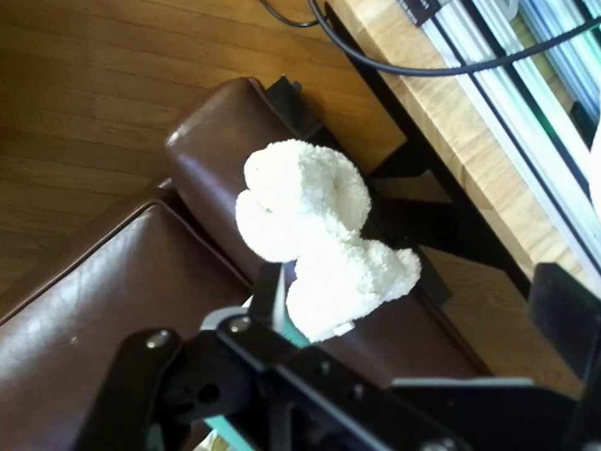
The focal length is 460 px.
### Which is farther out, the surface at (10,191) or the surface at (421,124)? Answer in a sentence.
Of the surface at (10,191) and the surface at (421,124), the one sitting further away is the surface at (10,191).

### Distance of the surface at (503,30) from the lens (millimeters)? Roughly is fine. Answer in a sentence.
Looking through the camera, the surface at (503,30) is about 329 millimetres away.

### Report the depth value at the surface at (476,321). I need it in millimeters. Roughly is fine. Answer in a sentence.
Relative to the camera, the surface at (476,321) sits at a depth of 1147 millimetres.

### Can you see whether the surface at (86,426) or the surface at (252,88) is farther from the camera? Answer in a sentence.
Of the surface at (86,426) and the surface at (252,88), the one farther from the camera is the surface at (252,88).

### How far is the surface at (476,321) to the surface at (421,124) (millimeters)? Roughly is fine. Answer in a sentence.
The distance separating the surface at (476,321) and the surface at (421,124) is roughly 898 millimetres.

